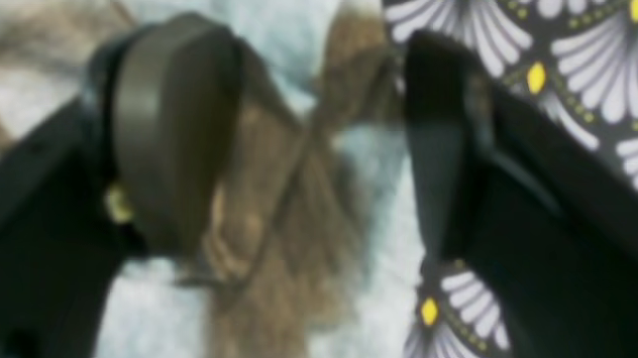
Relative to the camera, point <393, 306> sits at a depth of 128mm.
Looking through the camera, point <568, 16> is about 116mm away.
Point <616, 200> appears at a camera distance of 68mm.
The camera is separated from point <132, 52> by 79mm.
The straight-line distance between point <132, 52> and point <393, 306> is 81mm.
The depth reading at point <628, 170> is 128mm.
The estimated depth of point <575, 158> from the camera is 76mm.
